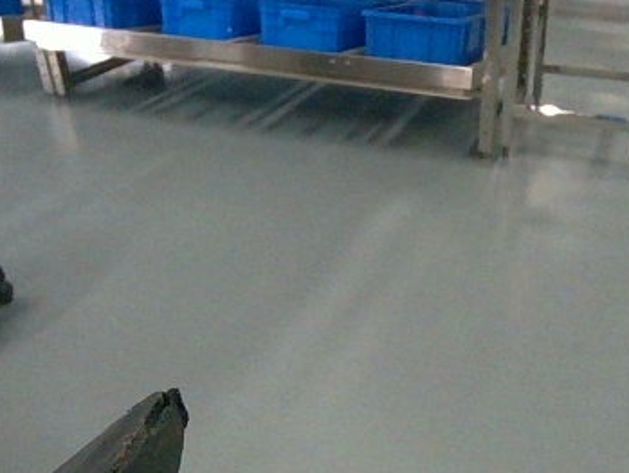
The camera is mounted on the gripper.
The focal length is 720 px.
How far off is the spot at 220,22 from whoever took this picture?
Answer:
approx. 2.73 m
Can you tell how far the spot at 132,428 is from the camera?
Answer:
approx. 0.09 m
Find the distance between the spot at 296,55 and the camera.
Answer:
approx. 2.59 m
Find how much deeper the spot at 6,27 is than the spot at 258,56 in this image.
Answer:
approx. 0.46 m
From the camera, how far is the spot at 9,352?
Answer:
approx. 1.77 m
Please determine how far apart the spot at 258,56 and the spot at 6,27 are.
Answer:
approx. 1.16 m
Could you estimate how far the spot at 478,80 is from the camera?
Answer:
approx. 2.39 m
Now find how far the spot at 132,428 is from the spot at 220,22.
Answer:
approx. 2.78 m
